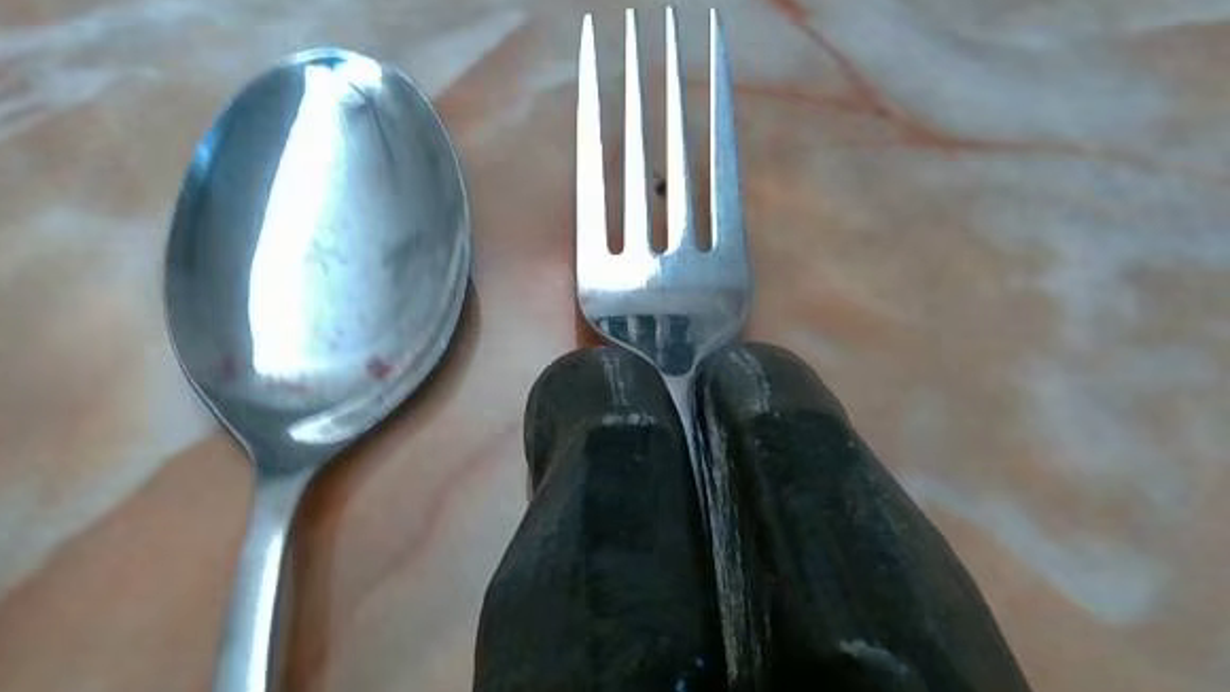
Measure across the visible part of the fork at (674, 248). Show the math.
Physical size ≈ 2.6 cm
Endpoints: (574, 256), (746, 244)
Size in pixels = √((746 - 574)² + (256 - 244)²) = 172 px
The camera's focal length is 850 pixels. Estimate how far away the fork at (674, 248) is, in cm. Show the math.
Distance = focal length · physical size / size in pixels = 850 · 2.6 / 172 = 12.8 cm
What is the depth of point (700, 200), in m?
0.132
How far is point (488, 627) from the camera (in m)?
0.075
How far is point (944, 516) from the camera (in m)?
0.102
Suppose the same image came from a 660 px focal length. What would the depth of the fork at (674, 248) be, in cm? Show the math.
Distance = focal length · physical size / size in pixels = 660 · 2.6 / 172 = 10.0 cm
